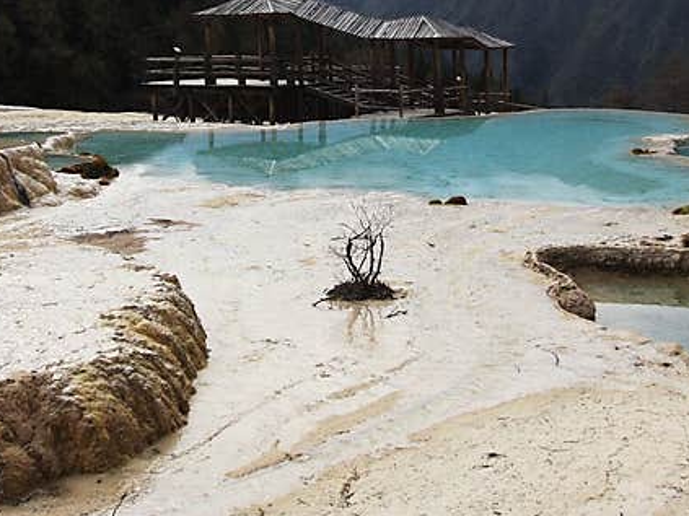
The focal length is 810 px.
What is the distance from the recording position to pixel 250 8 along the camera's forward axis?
21.8m

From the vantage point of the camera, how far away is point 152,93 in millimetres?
24291

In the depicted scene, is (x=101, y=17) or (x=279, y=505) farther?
(x=101, y=17)

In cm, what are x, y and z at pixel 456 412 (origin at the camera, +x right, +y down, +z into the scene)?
(56, 76, 411)

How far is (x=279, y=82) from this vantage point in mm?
24059

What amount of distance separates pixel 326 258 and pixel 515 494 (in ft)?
14.1

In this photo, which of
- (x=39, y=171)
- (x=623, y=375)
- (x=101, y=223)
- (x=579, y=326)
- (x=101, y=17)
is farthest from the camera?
(x=101, y=17)

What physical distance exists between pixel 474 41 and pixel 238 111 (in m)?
8.13

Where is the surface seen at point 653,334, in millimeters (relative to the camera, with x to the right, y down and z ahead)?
(2330, 567, 6155)

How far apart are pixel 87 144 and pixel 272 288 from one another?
11954 millimetres

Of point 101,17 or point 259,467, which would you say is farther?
point 101,17

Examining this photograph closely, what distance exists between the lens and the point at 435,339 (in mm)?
5225

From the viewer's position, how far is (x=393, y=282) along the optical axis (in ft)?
21.5

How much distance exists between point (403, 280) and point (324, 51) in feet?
70.6

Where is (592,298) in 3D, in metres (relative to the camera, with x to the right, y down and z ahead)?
(2.04, 0.33, 6.72)

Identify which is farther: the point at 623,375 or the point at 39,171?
the point at 39,171

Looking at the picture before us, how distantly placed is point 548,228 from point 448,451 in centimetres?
543

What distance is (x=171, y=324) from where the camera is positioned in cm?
444

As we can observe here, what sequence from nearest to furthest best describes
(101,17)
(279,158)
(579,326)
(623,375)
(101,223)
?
(623,375)
(579,326)
(101,223)
(279,158)
(101,17)

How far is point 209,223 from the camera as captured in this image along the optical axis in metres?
8.59

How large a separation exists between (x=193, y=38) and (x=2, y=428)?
4421 centimetres

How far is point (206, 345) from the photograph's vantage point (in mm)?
4868

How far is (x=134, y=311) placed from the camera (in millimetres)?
4272
